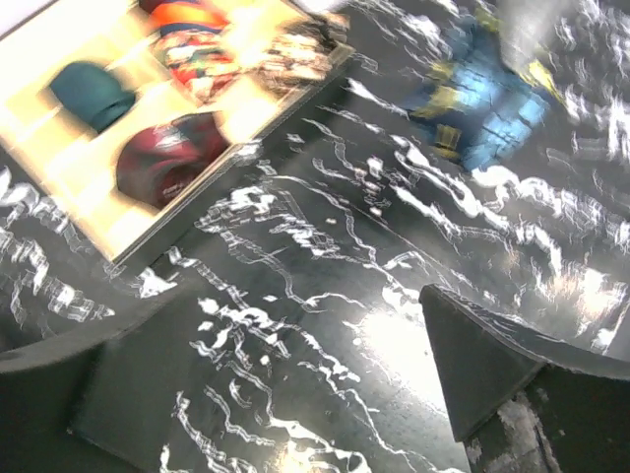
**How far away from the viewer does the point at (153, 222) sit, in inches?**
roughly 14.4 in

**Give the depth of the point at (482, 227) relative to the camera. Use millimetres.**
roughly 402 mm

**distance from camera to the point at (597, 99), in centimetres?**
roughly 44.5 cm

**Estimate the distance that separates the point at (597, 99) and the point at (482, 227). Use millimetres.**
roughly 220 mm

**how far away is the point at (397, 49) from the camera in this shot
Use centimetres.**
roughly 47.5 cm

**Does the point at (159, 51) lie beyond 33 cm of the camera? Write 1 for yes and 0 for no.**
1

